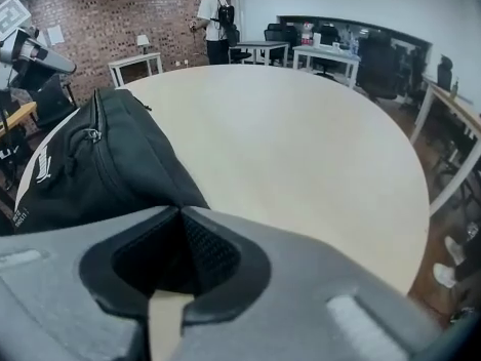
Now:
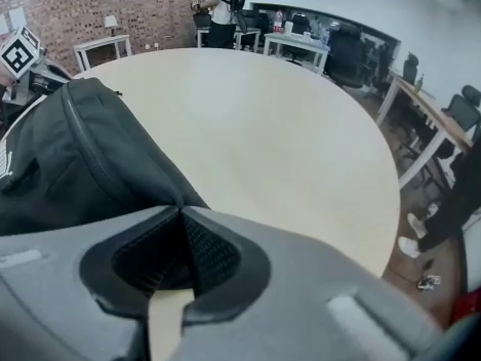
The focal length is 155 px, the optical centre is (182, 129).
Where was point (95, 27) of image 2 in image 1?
[128, 45]
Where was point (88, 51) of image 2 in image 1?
[122, 68]
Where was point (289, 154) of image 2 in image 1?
[311, 168]
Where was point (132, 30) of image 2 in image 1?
[163, 48]
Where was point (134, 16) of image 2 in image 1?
[165, 35]
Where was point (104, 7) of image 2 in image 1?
[136, 27]
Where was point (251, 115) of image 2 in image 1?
[275, 129]
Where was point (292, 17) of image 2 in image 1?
[320, 28]
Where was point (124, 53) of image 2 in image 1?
[156, 71]
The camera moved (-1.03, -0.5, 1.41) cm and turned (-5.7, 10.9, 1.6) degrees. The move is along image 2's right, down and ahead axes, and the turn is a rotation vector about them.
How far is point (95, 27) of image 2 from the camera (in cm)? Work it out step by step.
Match in image 1: (128, 45)
Lens distortion: too large to triangulate
Estimated depth ≈ 220.5 cm
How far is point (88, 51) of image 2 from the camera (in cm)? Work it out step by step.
Match in image 1: (122, 68)
Lens distortion: too large to triangulate
Estimated depth ≈ 231.7 cm
